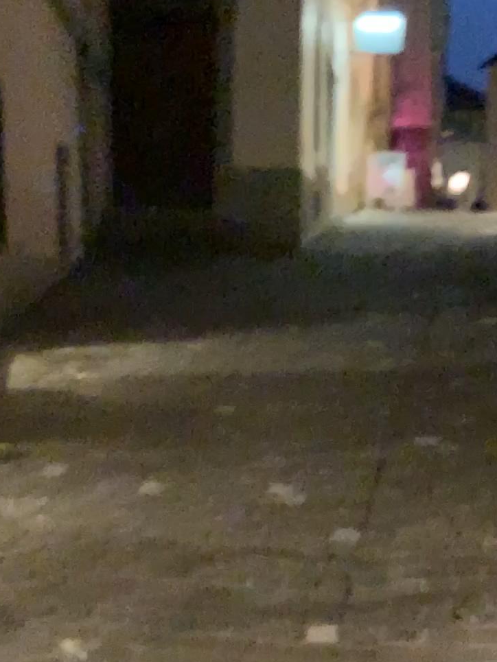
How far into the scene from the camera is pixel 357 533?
3588 millimetres

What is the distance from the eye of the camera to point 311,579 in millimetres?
3240

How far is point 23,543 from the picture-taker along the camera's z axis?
3.49 metres

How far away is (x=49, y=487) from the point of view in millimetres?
4041
